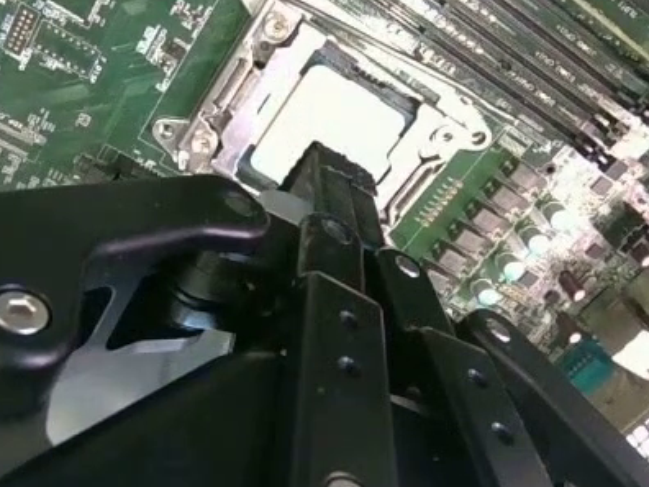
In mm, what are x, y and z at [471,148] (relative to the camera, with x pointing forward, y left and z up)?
(237, -53, 35)

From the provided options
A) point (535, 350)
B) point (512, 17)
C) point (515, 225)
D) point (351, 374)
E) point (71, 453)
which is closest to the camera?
point (71, 453)

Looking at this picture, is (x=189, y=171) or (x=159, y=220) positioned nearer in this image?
(x=159, y=220)

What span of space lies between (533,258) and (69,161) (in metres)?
0.183

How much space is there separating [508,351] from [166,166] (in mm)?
150

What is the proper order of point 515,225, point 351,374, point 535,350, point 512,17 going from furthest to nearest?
1. point 515,225
2. point 512,17
3. point 535,350
4. point 351,374

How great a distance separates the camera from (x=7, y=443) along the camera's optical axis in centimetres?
6.8

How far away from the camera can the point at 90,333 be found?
9.4cm

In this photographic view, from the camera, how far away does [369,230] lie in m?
0.142

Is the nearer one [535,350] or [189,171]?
[535,350]

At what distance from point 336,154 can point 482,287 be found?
12.5 cm

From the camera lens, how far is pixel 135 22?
7.97 inches

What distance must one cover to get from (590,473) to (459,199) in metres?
0.156

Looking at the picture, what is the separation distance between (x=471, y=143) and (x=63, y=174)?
0.483ft

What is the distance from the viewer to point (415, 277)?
12.9 centimetres

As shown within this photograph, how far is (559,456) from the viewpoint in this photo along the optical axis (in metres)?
0.105

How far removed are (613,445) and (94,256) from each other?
0.084 meters

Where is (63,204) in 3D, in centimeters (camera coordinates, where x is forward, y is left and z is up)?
(8.9, 3.7, 0.6)

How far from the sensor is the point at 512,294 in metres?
0.275

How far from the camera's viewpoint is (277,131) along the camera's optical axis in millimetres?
219

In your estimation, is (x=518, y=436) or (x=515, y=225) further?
(x=515, y=225)

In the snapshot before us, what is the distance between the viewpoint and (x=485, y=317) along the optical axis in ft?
0.420

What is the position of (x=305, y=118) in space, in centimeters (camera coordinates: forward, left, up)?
(21.7, 0.6, 4.2)
